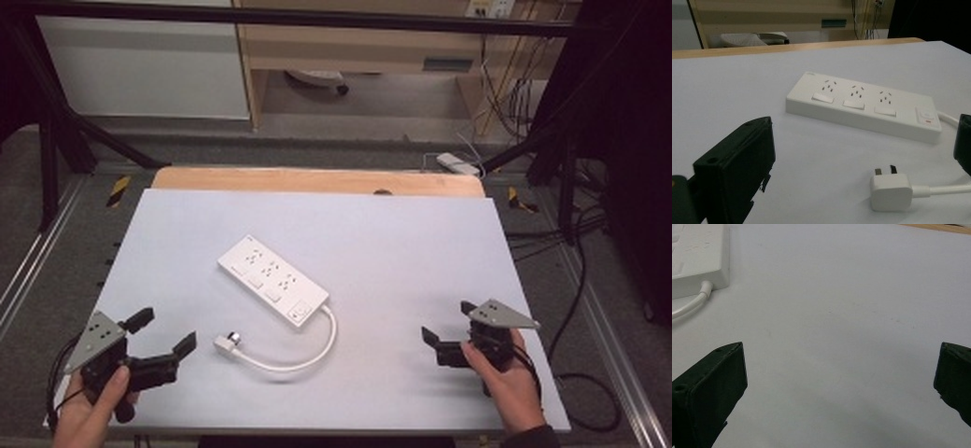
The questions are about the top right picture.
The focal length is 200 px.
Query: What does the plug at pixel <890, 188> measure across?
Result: Just about 1.4 in.
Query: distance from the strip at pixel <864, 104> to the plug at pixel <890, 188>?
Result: Roughly 5.3 in in a straight line.
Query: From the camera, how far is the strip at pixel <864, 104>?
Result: 11.2 in, roughly.
